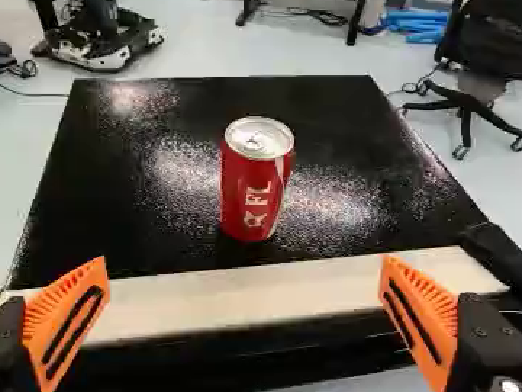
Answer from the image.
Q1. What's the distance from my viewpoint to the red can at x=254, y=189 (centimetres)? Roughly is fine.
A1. 29 cm

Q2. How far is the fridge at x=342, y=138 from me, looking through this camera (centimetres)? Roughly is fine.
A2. 46 cm

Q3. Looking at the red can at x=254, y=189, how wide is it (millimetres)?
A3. 59 mm

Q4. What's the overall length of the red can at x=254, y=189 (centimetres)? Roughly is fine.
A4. 12 cm

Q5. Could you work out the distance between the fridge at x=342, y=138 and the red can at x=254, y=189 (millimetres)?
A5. 221 mm

